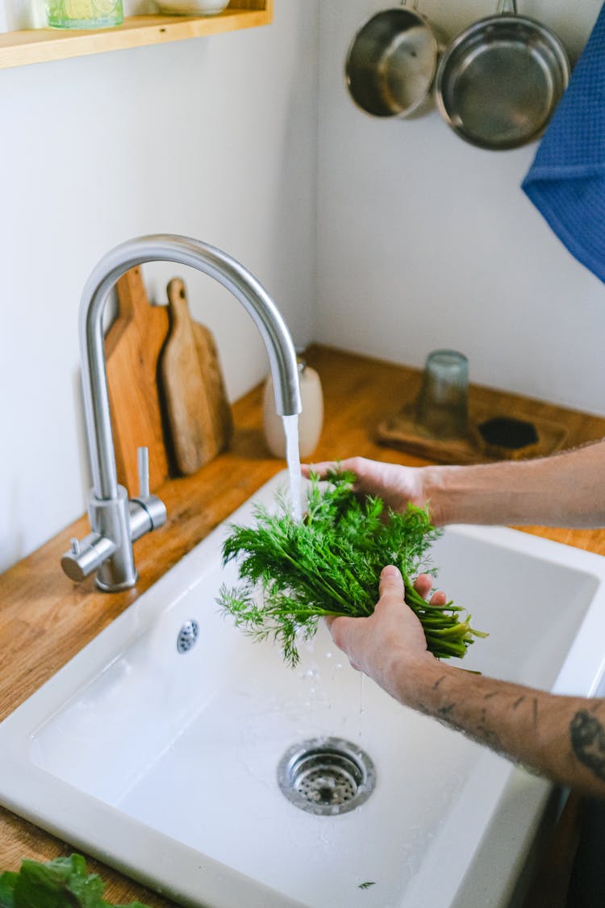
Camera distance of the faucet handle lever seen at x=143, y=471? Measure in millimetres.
1559 millimetres.
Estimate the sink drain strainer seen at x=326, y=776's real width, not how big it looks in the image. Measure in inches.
Just about 4.2 inches.
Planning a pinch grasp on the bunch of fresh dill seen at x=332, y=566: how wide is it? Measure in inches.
About 8.2 inches, judging by the image.
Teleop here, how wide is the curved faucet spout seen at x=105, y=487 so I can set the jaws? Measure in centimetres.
22.3 centimetres or so.
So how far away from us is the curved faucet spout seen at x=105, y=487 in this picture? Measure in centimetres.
Its depth is about 150.3 centimetres.
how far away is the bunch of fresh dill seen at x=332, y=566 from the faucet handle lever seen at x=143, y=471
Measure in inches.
My estimate is 10.5 inches.
